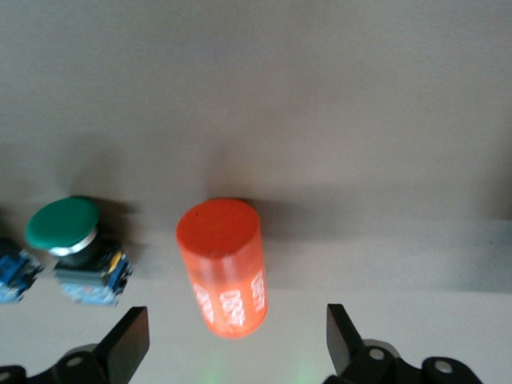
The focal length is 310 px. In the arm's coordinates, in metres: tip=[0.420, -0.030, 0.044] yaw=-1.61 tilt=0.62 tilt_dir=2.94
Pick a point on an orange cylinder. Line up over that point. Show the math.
Orange cylinder: at (219, 232)
Going straight down, the gripper lands at: (241, 296)
Gap right in the picture: about -0.012 m
Gap up in the picture: about 0.033 m
Picture right, in the arm's axes = (cos(yaw), sin(yaw)) = (cos(-1.61), sin(-1.61)) = (-0.039, -0.999)
Picture up, in the arm's axes = (-sin(yaw), cos(yaw)) = (0.999, -0.039)
Move = gap right * picture right + gap up * picture up = -0.012 * (-0.039, -0.999) + 0.033 * (0.999, -0.039) = (0.033, 0.011) m
Target = tip + move = (0.420, -0.030) + (0.033, 0.011) = (0.453, -0.019) m
Length of the move = sqrt(0.033^2 + 0.011^2) = 0.035 m
Lined up already (within 0.02 m)? 0.035 >= 0.02, so no
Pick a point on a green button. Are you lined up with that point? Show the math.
Green button: at (61, 224)
Going straight down, the gripper lands at: (241, 296)
Gap right in the picture: about -0.108 m
Gap up in the picture: about 0.027 m
Picture right, in the arm's axes = (cos(yaw), sin(yaw)) = (cos(-1.61), sin(-1.61)) = (-0.039, -0.999)
Picture up, in the arm's axes = (-sin(yaw), cos(yaw)) = (0.999, -0.039)
Move = gap right * picture right + gap up * picture up = -0.108 * (-0.039, -0.999) + 0.027 * (0.999, -0.039) = (0.031, 0.107) m
Target = tip + move = (0.420, -0.030) + (0.031, 0.107) = (0.451, 0.077) m
Length of the move = sqrt(0.031^2 + 0.107^2) = 0.111 m
Lined up (within 0.02 m)? 0.111 >= 0.02, so no
